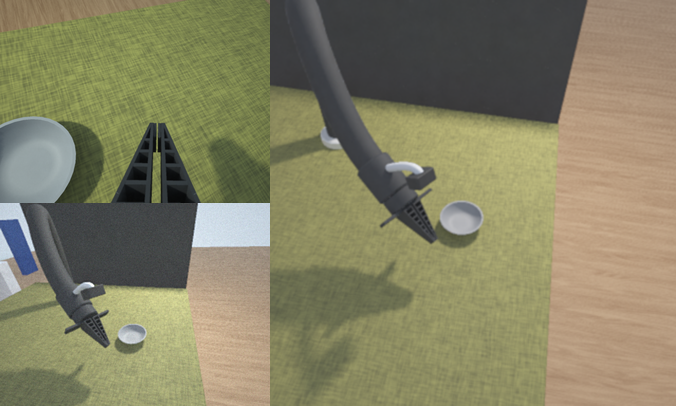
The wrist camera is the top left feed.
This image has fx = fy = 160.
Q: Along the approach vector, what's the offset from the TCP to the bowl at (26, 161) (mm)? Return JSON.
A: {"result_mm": 15}
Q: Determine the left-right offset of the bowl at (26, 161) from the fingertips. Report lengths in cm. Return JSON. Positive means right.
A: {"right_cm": -13.1}
